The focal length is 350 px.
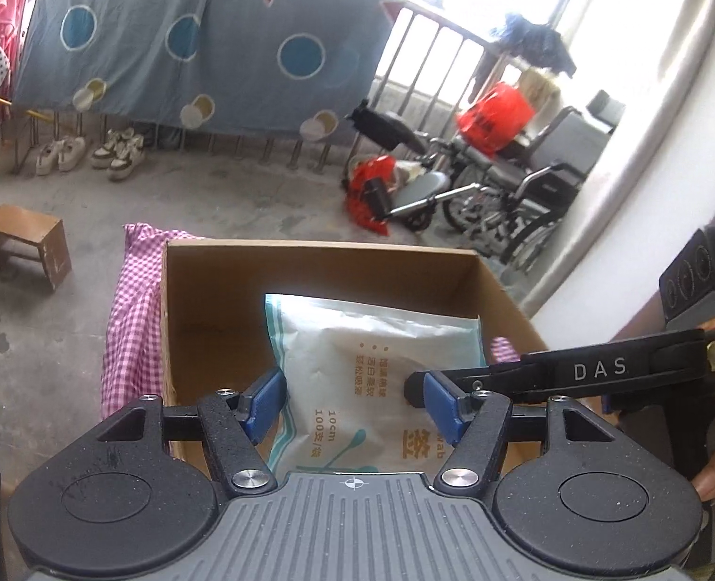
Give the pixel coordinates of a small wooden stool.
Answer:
(23, 223)

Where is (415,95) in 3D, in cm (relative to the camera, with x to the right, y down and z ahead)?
(28.8, -97.3, 155.7)

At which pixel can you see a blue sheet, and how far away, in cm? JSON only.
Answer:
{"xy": [190, 49], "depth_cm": 108.5}

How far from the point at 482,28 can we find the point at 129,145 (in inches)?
68.34

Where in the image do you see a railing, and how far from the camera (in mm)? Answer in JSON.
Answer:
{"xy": [430, 44], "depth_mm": 1334}

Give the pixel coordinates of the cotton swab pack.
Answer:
[369,374]

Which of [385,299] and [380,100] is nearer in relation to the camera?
[385,299]

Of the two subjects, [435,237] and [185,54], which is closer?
[185,54]

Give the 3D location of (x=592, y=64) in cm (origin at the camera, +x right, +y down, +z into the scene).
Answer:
(129.3, -124.7, 132.8)

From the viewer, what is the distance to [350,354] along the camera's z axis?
0.145m

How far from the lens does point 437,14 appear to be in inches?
48.14

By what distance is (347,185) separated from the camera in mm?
1679

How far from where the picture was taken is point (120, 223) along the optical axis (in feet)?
3.297

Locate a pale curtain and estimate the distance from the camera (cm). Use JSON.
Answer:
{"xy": [638, 138], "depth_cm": 72.1}

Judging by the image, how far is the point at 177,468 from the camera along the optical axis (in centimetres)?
5.8

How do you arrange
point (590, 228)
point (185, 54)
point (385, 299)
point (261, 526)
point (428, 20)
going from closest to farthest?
point (261, 526), point (385, 299), point (590, 228), point (185, 54), point (428, 20)

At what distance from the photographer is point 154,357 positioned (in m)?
0.281

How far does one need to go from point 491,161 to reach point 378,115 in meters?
0.446

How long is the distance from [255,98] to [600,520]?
1656 millimetres

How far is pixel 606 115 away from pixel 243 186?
1.699m

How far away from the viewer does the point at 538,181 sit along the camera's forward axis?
1.080 meters

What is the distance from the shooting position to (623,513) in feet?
0.129
